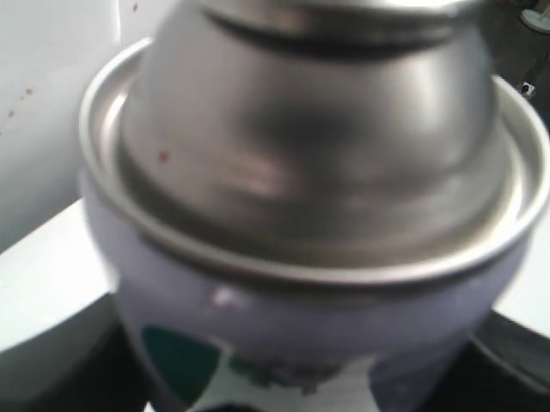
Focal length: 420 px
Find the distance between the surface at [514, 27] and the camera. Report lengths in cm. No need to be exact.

209 cm or so.

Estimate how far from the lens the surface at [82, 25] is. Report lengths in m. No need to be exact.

Looks like 0.46 m.

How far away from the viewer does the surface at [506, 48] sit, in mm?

I'd say 1934 mm.

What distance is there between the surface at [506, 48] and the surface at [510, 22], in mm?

Best guess: 283 mm.

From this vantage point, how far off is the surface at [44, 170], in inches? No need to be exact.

It's about 21 in away.

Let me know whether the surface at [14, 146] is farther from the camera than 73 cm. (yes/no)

No.

